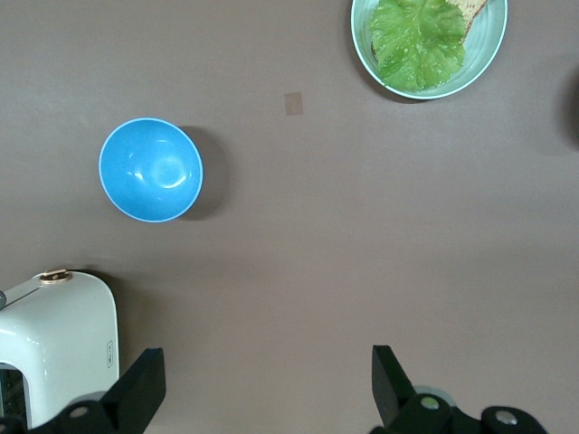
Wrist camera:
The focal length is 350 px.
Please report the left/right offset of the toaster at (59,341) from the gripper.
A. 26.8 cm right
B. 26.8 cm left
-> B. 26.8 cm left
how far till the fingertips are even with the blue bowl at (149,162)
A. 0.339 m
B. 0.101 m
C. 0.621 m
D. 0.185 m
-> A. 0.339 m
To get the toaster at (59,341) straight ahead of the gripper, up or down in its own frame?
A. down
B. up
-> A. down
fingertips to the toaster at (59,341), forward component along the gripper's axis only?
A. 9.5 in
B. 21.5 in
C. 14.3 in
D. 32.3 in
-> A. 9.5 in
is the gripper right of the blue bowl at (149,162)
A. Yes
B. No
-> A. Yes
